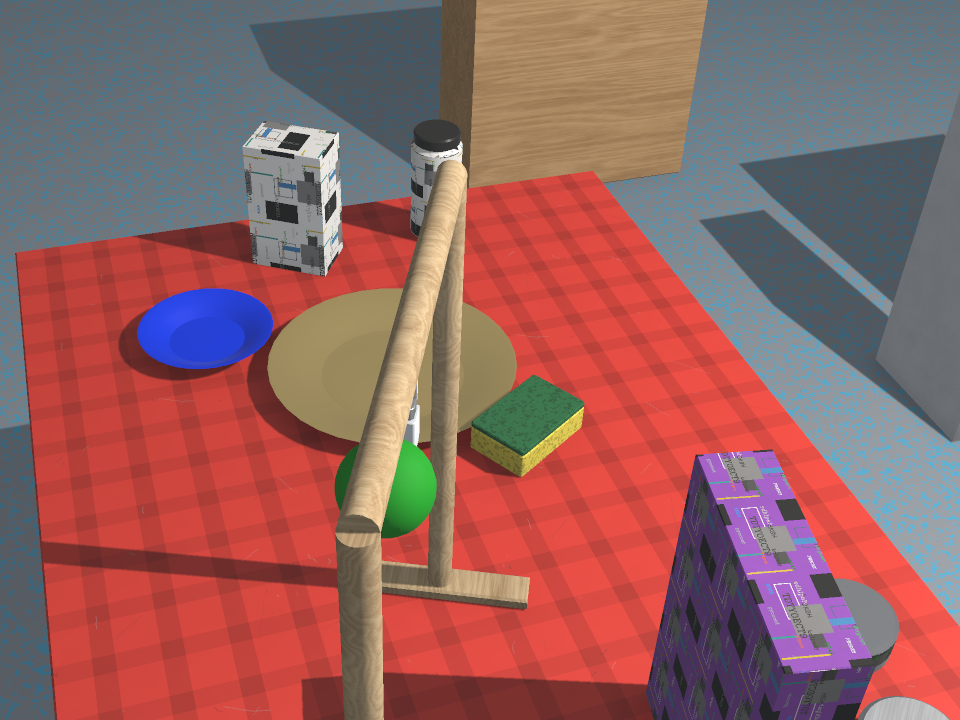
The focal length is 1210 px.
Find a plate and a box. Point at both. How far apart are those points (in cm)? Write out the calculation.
Plate: at (205, 328), depth ≈ 136.3 cm
Box: at (294, 197), depth ≈ 139.8 cm
Offset across the image ≈ 17.9 cm
Depth offset = 139.8 − 136.3 = 3.5 cm
Straight-line distance = √(offset across the image² + depth offset²) = √(17.9² + 3.5²) = 18.2 cm
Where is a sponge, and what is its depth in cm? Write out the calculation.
Location: (527, 425)
Opposite edges: (504, 397), (550, 452)
Span in the image = √((550 − 504)² + (452 − 397)²) = 72 px
Actual span ≈ 7.5 cm
Distance = focal length × actual span ÷ span in the image = 1210 × 7.5 ÷ 72 = 126.0 cm
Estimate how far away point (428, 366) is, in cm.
132.7
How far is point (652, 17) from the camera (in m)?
2.882
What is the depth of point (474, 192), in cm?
162.5
